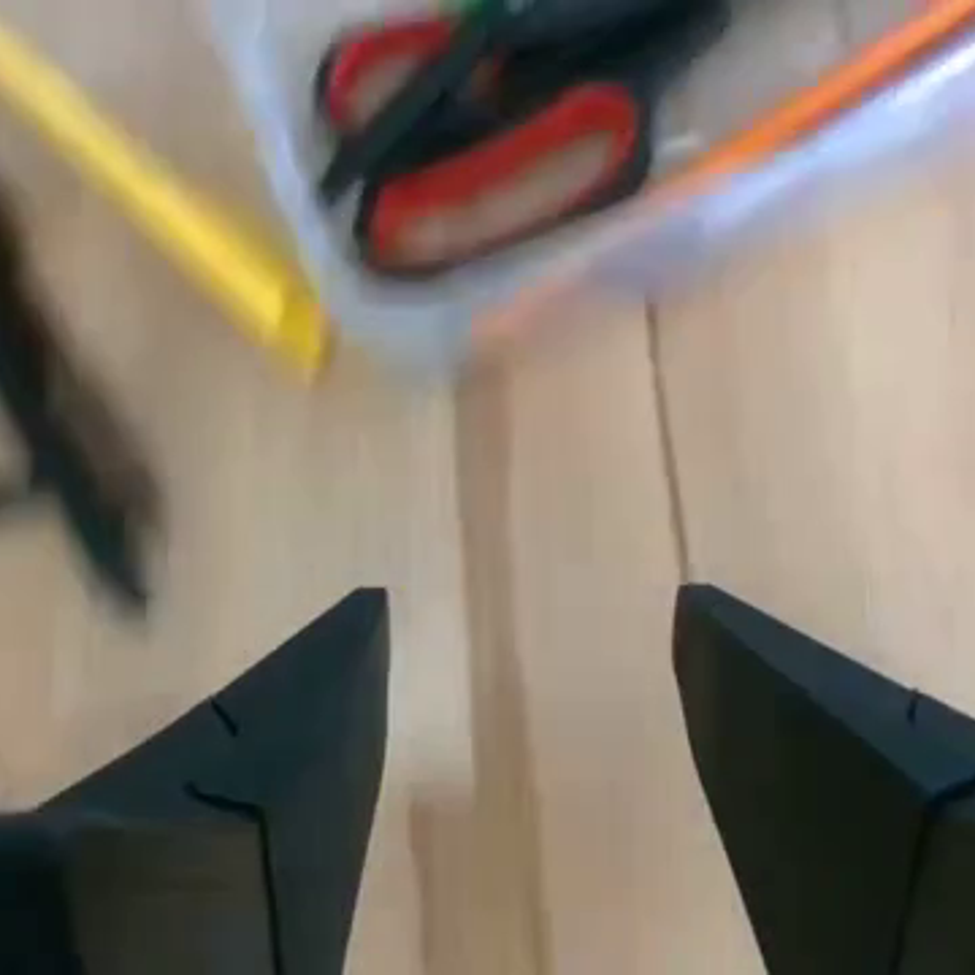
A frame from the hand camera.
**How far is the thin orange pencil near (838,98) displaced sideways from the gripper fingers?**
I'd say 0.073m right.

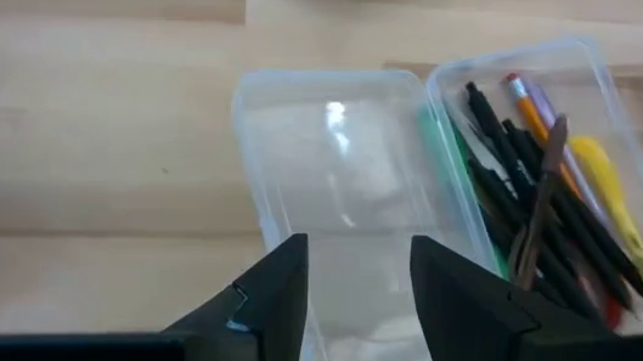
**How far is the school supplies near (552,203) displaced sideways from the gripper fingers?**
I'd say 0.143m right.

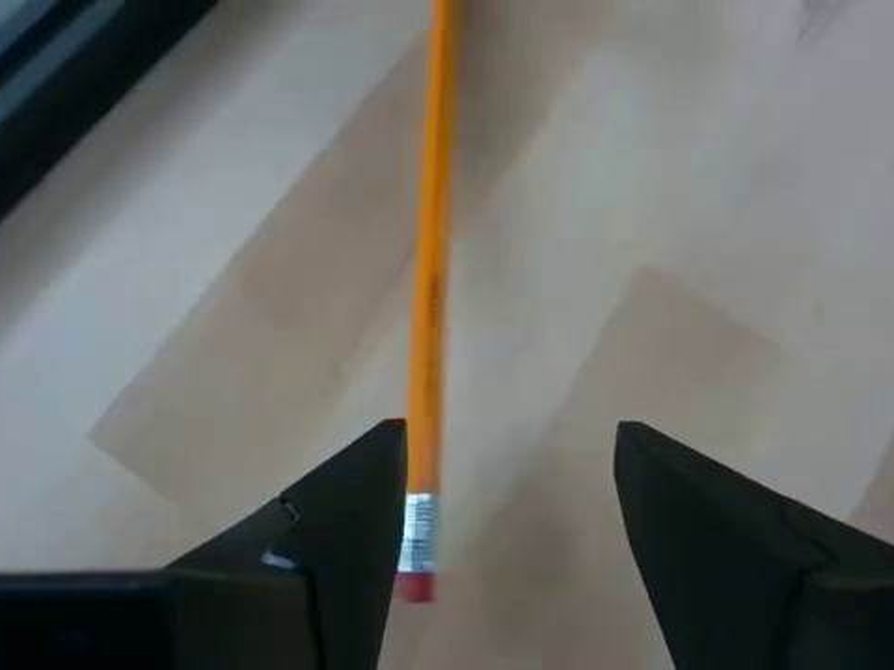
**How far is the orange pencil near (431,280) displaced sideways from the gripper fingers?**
I'd say 0.017m left.

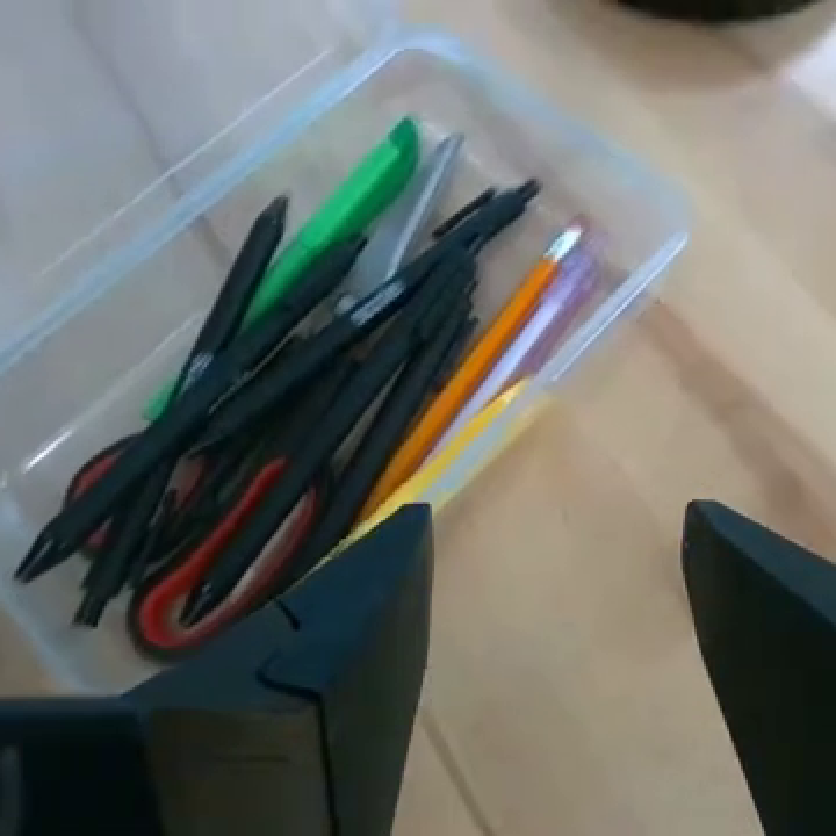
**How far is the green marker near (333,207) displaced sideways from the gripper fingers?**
I'd say 0.068m left.

